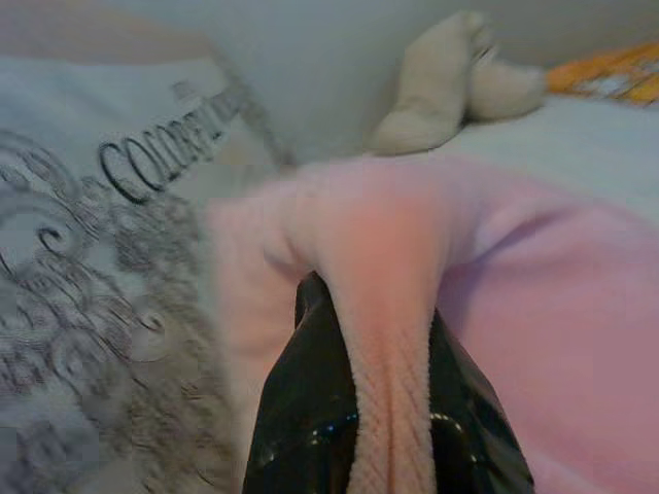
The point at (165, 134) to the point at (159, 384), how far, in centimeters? I'd say 32.9 cm.
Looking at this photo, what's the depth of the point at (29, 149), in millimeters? About 289 mm.
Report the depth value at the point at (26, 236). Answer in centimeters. About 24.7 cm.
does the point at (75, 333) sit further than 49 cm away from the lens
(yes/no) No.
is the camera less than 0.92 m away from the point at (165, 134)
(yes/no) Yes.
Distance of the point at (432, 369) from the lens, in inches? 2.4 in, roughly.
